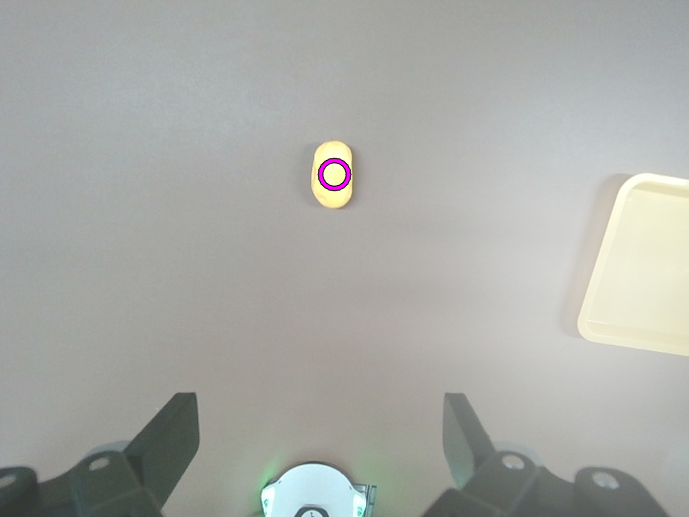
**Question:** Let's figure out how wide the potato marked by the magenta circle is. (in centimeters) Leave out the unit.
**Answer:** 6.0

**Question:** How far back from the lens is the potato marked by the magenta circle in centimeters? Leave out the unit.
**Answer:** 56.2

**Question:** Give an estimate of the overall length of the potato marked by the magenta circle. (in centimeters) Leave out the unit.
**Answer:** 9.2

